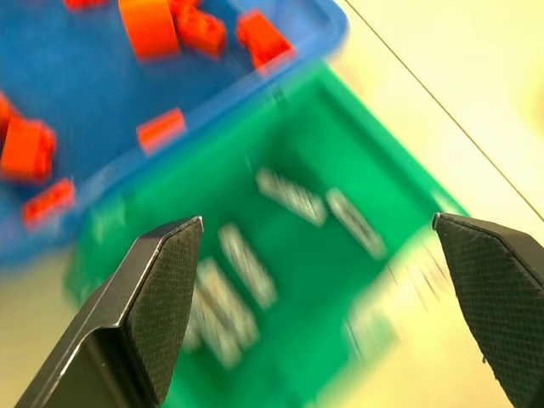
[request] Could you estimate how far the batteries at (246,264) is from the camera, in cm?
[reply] 20.3 centimetres.
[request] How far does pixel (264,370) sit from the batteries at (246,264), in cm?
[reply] 5.9 centimetres.
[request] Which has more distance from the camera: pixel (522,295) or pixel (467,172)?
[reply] Pixel (467,172).
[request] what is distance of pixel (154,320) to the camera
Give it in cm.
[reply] 6.5 centimetres.
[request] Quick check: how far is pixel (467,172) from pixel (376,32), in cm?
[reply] 13.2 centimetres.
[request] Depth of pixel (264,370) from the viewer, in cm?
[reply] 18.1 centimetres.
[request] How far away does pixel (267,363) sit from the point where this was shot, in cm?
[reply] 18.3 centimetres.
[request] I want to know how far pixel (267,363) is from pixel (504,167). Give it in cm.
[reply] 22.6 centimetres.
